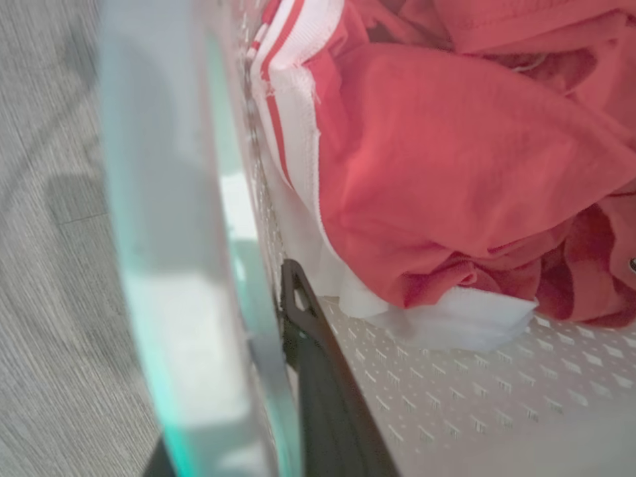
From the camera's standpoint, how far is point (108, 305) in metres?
0.21

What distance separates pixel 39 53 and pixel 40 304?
0.16 meters

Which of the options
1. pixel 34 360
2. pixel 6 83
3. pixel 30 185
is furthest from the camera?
pixel 34 360

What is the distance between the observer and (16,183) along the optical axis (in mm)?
171

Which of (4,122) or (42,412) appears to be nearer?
(4,122)

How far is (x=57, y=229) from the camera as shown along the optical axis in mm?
186

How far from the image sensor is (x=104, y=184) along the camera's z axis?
0.18 metres

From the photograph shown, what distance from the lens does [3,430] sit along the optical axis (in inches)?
8.77

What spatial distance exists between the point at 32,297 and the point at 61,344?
1.63 inches

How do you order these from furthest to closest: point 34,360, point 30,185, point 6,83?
point 34,360, point 30,185, point 6,83

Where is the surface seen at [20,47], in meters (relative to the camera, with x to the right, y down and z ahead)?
(-0.159, -0.103, 0.148)

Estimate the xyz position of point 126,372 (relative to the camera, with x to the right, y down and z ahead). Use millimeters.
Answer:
(-145, 103, 232)

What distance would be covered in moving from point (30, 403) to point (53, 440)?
0.04m

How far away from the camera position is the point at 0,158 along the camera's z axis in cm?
16.4

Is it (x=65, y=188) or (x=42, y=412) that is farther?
(x=42, y=412)

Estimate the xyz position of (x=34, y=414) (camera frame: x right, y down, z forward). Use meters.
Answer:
(-0.220, 0.138, 0.225)

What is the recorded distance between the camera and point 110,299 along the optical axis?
209 mm

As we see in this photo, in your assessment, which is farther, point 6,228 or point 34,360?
point 34,360

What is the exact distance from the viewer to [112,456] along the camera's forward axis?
25.5cm

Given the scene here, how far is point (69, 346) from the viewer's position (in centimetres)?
21.4

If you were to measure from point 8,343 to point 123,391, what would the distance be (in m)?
0.09

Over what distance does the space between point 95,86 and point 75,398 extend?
0.750 feet

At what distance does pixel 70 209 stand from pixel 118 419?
0.577 ft
